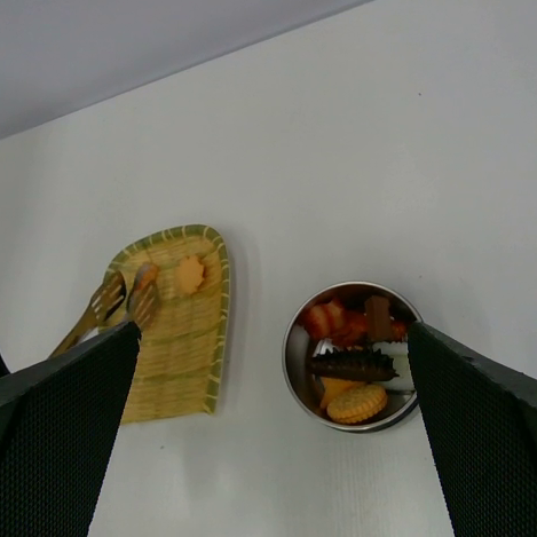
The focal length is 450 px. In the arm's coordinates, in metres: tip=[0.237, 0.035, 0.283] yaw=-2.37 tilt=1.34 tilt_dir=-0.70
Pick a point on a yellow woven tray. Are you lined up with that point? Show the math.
Yellow woven tray: pixel (178, 377)
Where the gripper would land if lowered straight down: (389, 414)
Gap right in the picture: about -0.209 m
Gap up in the picture: about 0.049 m
Picture right, in the arm's axes = (cos(yaw), sin(yaw)) = (cos(-2.37), sin(-2.37)) = (-0.717, -0.697)
Picture up, in the arm's axes = (-sin(yaw), cos(yaw)) = (0.697, -0.717)
Move = gap right * picture right + gap up * picture up = -0.209 * (-0.717, -0.697) + 0.049 * (0.697, -0.717) = (0.184, 0.111) m
Goal = tip + move = (0.237, 0.035) + (0.184, 0.111) = (0.421, 0.146) m
Distance to move = sqrt(0.184^2 + 0.111^2) = 0.215 m
Lined up (within 0.02 m)? 0.215 >= 0.02, so no
